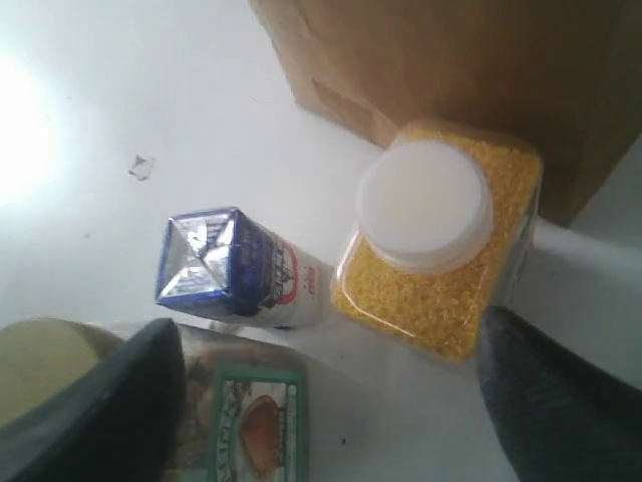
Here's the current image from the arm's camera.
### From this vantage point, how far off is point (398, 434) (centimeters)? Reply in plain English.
That's 26.8 centimetres.

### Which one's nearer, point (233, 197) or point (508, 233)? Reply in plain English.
It's point (508, 233).

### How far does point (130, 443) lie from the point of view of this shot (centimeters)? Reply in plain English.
Close to 7.0 centimetres.

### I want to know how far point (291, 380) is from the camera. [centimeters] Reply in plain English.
The depth is 26.9 centimetres.

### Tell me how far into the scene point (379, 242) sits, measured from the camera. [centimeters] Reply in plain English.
Approximately 15.6 centimetres.

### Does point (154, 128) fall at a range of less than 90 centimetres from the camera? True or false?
True

